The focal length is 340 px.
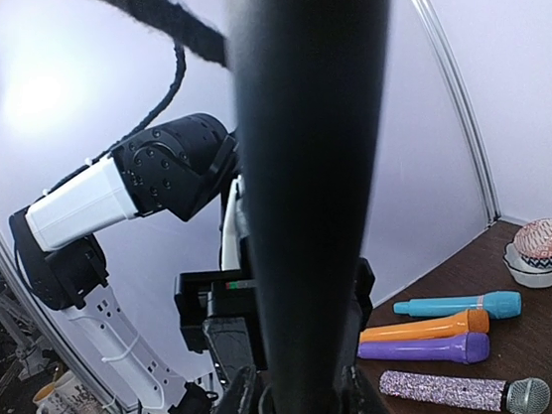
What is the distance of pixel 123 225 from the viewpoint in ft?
1.936

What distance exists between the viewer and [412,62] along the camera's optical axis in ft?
2.050

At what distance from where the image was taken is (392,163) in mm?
654

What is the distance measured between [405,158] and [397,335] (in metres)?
0.356

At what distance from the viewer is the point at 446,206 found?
27.45 inches

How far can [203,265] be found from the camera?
2.069ft

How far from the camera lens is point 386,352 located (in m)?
0.486

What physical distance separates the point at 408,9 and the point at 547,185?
0.473 meters

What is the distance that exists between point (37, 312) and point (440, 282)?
32.39 inches

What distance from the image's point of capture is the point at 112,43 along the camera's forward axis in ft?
1.690

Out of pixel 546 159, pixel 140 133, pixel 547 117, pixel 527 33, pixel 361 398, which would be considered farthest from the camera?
pixel 546 159

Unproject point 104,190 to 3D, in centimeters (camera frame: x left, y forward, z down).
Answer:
(13.8, 24.8, -1.3)

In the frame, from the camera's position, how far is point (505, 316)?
41.6cm

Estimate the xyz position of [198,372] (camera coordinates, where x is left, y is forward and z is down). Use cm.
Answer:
(17.6, 67.2, 36.5)

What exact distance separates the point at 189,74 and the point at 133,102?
0.111m

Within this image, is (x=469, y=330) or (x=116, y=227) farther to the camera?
(x=116, y=227)

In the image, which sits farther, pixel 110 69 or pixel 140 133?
pixel 110 69

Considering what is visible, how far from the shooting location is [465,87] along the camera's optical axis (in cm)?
63.2

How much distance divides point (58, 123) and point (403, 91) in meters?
0.682

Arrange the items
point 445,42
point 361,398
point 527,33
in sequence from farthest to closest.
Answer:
point 445,42, point 527,33, point 361,398

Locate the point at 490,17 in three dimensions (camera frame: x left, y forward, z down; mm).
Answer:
(-391, 462, -350)

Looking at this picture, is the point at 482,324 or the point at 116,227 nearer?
the point at 482,324

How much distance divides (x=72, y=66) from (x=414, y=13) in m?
0.702
